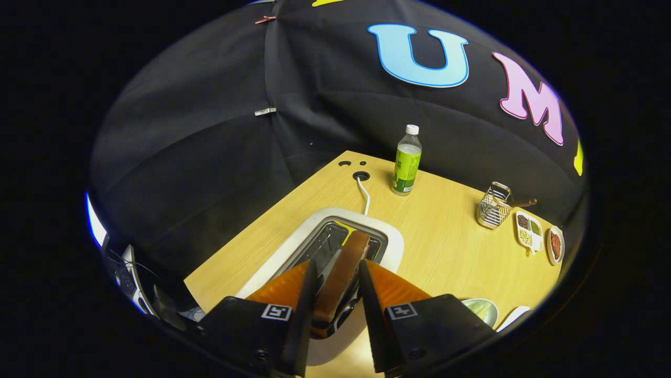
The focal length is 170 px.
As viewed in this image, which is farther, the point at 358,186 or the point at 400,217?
the point at 358,186

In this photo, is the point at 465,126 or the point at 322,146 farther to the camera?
the point at 322,146

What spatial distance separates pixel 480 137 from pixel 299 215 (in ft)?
2.069

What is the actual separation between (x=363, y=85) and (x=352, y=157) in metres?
0.342

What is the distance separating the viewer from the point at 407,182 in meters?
0.438

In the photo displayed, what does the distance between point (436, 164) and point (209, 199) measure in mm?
877

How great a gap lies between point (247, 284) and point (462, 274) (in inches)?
15.01

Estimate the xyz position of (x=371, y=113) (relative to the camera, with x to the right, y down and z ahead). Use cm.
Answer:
(11.4, -34.3, 54.9)

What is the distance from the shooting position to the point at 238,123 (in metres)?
0.518

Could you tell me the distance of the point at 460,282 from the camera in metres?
0.240

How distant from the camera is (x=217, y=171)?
1.729 ft

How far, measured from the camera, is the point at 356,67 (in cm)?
43.3

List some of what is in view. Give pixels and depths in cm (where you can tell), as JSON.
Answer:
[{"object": "toaster", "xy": [390, 239], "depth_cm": 17.0}, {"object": "bread", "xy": [343, 273]}, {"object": "wire rack", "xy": [494, 207]}, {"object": "white cord", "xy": [363, 193]}, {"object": "bottle", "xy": [407, 163], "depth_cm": 39.8}, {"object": "table", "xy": [445, 247], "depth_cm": 32.0}]

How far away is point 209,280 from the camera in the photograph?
258 mm

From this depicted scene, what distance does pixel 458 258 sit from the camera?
289 mm

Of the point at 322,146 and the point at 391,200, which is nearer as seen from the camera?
the point at 391,200

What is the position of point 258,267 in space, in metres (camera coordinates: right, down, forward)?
(-0.171, 0.172, 0.304)

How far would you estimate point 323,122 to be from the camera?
2.173 ft
